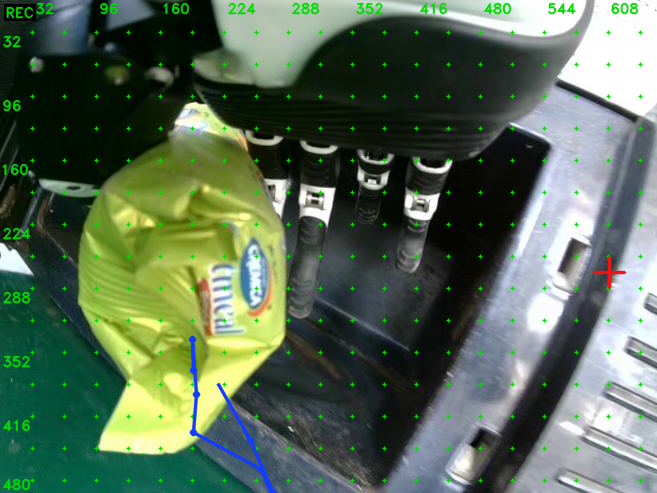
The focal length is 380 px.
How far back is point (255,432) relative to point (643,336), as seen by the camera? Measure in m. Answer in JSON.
{"value_m": 0.061}
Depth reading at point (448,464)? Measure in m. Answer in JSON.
{"value_m": 0.148}
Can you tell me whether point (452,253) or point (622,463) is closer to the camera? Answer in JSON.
{"value": "point (622,463)"}
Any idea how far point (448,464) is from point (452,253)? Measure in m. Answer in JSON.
{"value_m": 0.318}
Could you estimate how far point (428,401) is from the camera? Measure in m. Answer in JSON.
{"value_m": 0.165}
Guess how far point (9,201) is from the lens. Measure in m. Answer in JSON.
{"value_m": 0.209}
